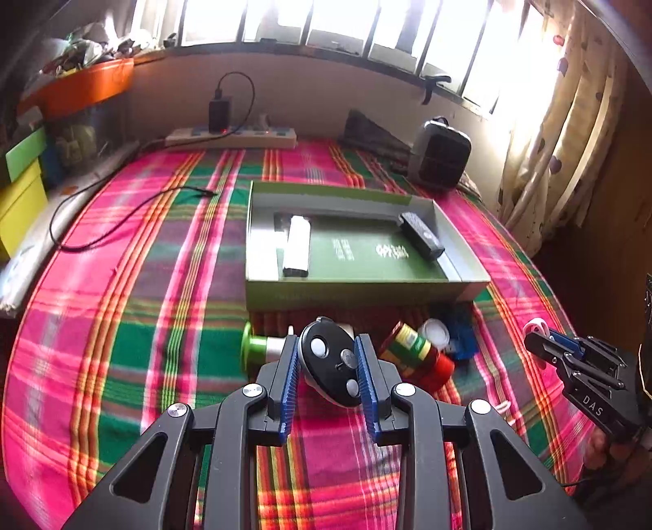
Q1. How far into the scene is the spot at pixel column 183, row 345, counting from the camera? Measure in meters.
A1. Estimated at 0.156 m.

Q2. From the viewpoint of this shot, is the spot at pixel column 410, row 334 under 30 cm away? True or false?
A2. true

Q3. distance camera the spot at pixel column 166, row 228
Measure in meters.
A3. Approximately 0.230 m.

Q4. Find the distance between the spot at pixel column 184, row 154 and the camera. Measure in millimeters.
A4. Somewhere near 361 mm.

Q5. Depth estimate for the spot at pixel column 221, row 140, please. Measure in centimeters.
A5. About 38.6 cm.

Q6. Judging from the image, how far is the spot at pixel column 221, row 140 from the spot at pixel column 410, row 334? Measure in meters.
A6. They're about 0.443 m apart.

